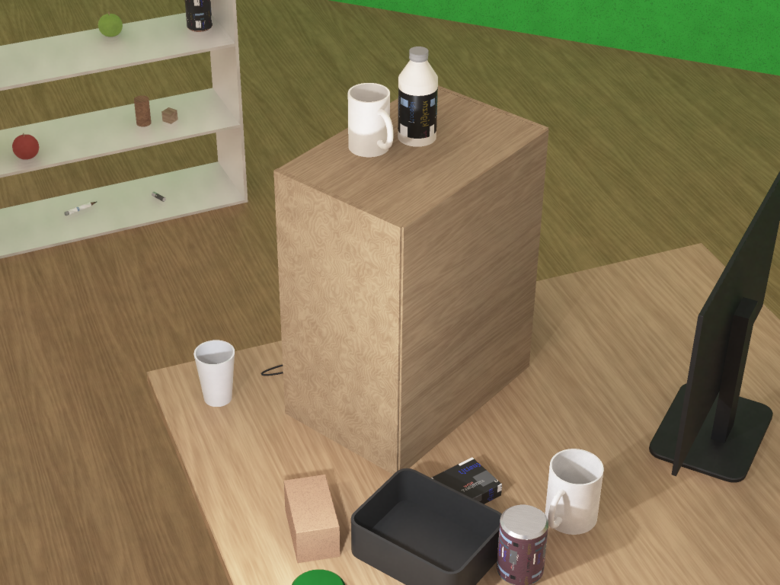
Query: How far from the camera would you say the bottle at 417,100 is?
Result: 2.26 meters
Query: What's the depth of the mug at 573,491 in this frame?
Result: 2.25 meters
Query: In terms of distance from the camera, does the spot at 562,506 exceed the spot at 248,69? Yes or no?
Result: no
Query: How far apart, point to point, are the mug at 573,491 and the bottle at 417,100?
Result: 0.67 meters
